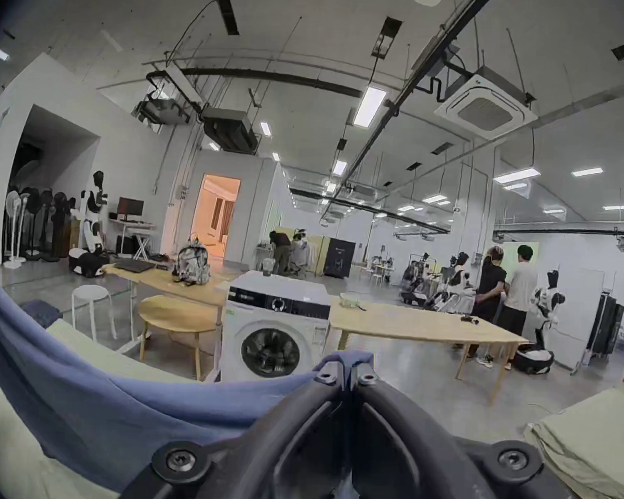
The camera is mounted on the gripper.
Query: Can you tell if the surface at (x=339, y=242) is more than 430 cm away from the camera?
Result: Yes
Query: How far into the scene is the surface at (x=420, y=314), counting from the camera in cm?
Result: About 187 cm from the camera.
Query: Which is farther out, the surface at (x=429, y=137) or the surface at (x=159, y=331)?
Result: The surface at (x=429, y=137).
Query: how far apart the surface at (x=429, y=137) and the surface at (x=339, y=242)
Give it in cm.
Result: The distance is about 449 cm.
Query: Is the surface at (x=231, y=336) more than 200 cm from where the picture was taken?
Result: No
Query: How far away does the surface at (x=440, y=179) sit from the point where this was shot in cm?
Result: Close to 689 cm.
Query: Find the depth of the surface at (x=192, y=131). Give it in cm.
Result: 525 cm or so.
